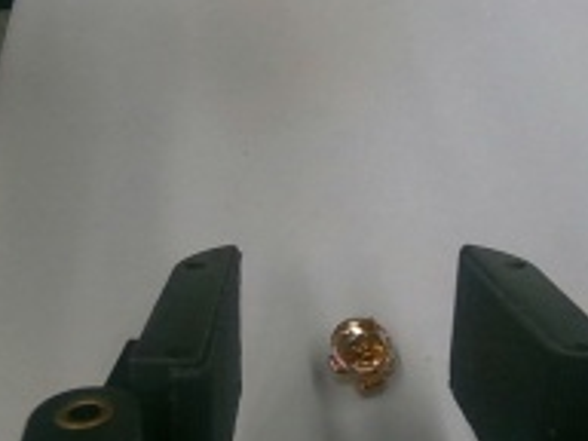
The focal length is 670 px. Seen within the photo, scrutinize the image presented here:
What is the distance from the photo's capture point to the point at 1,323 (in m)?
0.14

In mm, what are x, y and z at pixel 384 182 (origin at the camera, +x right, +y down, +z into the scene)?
(21, -9, 154)

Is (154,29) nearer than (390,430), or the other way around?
(390,430)

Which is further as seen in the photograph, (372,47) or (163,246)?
(372,47)

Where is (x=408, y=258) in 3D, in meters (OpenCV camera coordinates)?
(0.024, 0.008, 0.140)

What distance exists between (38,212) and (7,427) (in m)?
0.05

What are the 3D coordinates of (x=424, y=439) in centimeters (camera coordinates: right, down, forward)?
(2.3, 3.9, 11.6)

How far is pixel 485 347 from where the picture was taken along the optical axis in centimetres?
8.5

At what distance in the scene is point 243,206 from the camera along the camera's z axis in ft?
0.50

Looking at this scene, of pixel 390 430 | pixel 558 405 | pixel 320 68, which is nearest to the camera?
pixel 558 405

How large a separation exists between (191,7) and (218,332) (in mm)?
147

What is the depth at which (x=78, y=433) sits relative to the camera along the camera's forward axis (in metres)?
0.06

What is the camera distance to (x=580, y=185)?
5.92 inches

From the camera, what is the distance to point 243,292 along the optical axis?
0.449 feet

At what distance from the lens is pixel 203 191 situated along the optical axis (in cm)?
15.5

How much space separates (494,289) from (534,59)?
11.4cm

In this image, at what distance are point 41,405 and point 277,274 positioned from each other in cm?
7.8

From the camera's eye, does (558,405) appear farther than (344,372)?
No

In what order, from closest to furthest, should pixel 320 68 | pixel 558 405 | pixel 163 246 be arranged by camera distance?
pixel 558 405
pixel 163 246
pixel 320 68

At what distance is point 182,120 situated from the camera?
6.70 inches

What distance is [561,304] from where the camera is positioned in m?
0.08
